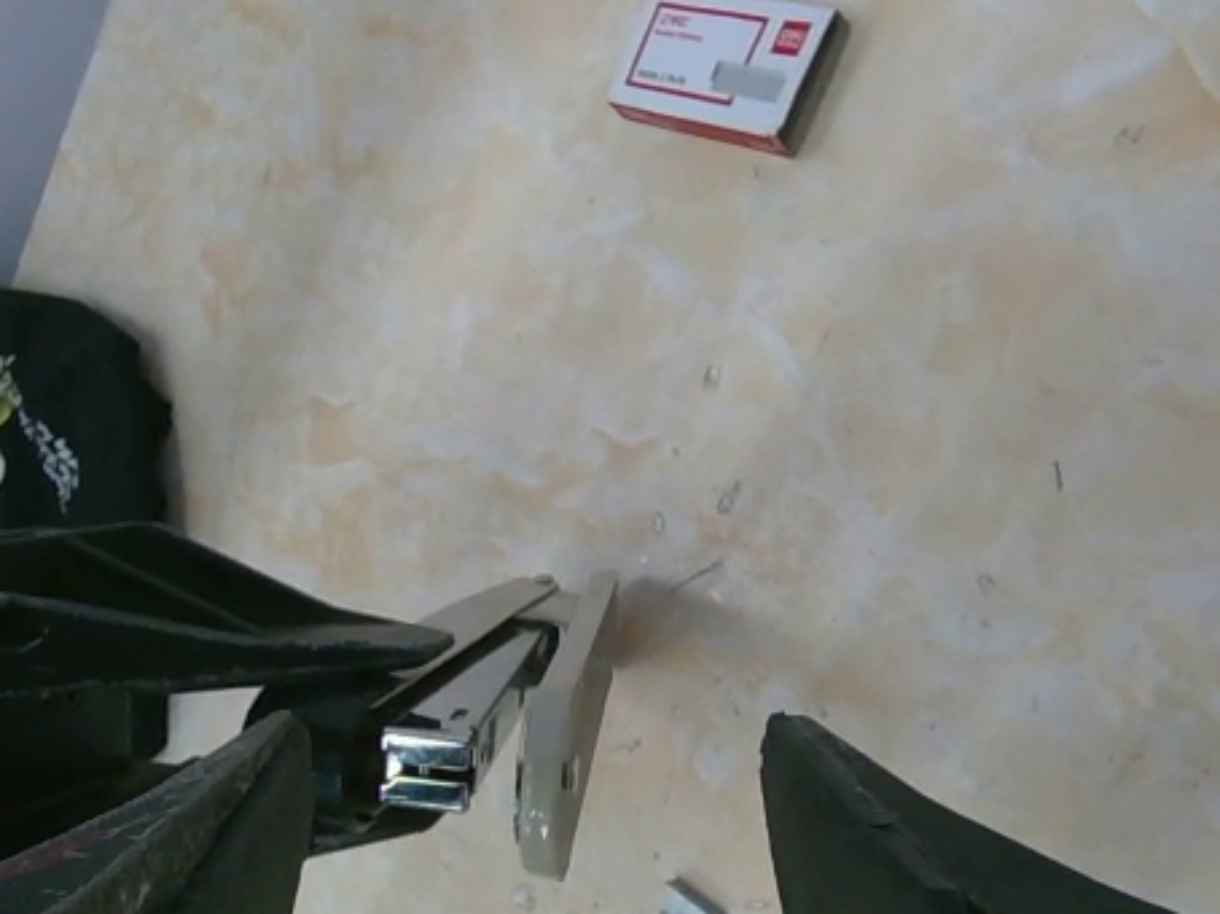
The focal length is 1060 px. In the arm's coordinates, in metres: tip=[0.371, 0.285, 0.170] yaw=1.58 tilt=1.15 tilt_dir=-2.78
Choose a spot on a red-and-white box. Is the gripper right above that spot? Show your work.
Red-and-white box: at (721, 68)
Spot straight below the gripper: (912, 747)
Gap right in the image ≈ -0.040 m
Gap up in the image ≈ 0.197 m
Image right, in the arm's axes = (cos(yaw), sin(yaw)) = (cos(1.58), sin(1.58)) = (-0.009, 1.000)
Image up, in the arm's axes = (-sin(yaw), cos(yaw)) = (-1.000, -0.009)
Move = gap right · image right + gap up · image up = -0.040 · (-0.009, 1.000) + 0.197 · (-1.000, -0.009) = (-0.197, -0.042) m
Target = tip + move = (0.371, 0.285) + (-0.197, -0.042) = (0.174, 0.243) m
Distance to move = √((-0.197)² + (-0.042)²) = 0.201 m
Lined up (within 0.02 m)? 0.201 ≥ 0.02, so no
